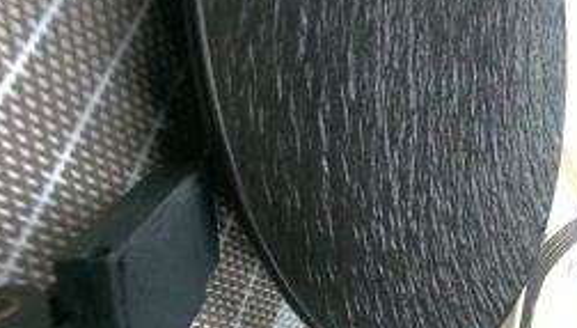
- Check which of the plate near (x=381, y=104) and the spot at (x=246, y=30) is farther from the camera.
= plate near (x=381, y=104)
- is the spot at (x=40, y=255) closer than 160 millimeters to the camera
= yes
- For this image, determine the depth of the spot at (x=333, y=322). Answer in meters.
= 0.108
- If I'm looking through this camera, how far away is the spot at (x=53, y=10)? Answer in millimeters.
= 87
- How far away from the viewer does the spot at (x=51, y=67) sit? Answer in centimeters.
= 8.7
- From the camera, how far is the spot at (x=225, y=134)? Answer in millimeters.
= 85
